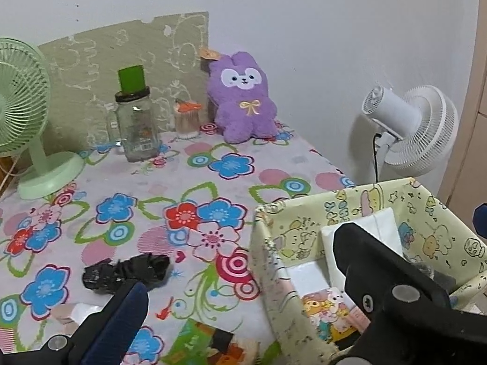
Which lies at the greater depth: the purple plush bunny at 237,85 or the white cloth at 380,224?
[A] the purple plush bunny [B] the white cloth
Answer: A
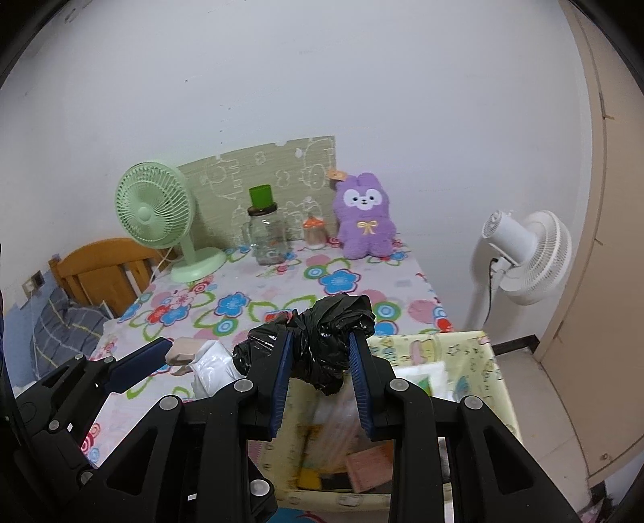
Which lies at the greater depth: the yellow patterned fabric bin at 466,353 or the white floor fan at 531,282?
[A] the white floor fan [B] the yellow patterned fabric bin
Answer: A
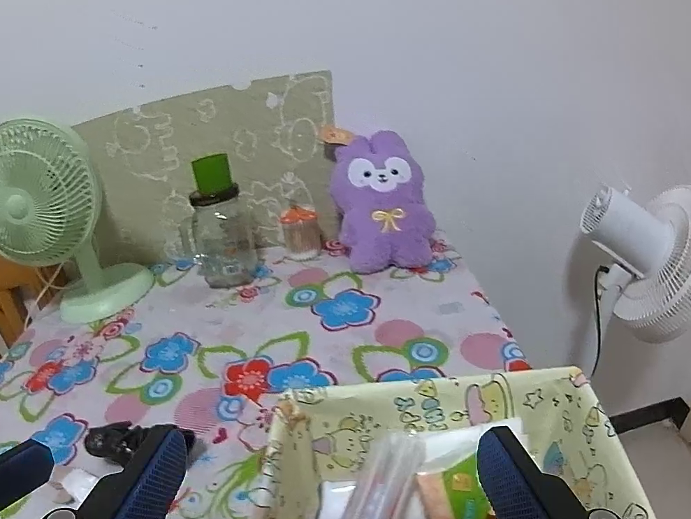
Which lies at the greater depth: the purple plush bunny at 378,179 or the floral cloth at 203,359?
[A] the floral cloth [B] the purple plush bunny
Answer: B
